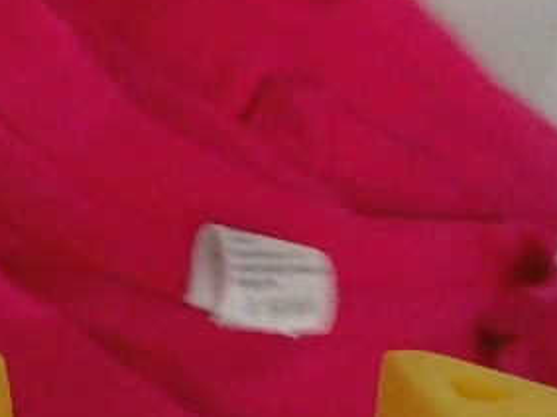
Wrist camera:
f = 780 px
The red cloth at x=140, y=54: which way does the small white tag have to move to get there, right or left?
left
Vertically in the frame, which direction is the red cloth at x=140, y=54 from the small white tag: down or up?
up
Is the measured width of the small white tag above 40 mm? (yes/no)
No
